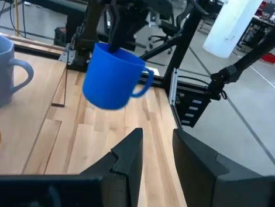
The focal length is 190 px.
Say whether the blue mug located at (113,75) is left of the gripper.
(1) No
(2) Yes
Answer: 2
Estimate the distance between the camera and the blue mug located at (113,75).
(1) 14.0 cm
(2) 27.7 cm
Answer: 2
